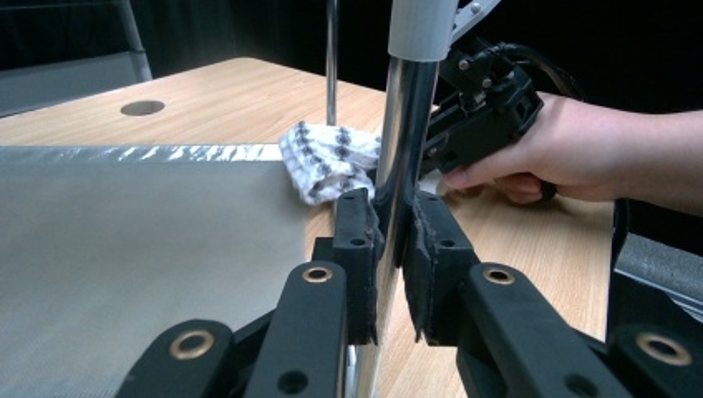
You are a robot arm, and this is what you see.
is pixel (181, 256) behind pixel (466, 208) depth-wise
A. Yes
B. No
B.
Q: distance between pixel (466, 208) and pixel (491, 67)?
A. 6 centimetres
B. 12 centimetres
B.
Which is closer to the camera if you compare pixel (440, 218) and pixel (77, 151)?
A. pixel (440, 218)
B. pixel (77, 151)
A.
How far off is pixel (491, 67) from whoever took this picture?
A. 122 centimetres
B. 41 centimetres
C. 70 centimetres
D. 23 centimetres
D.
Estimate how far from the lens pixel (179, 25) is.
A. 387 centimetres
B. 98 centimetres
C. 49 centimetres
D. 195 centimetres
D.
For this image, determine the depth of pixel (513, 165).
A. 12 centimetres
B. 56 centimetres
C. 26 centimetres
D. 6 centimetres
C.
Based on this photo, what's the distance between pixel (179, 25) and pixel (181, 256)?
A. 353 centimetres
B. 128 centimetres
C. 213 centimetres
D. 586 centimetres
C.
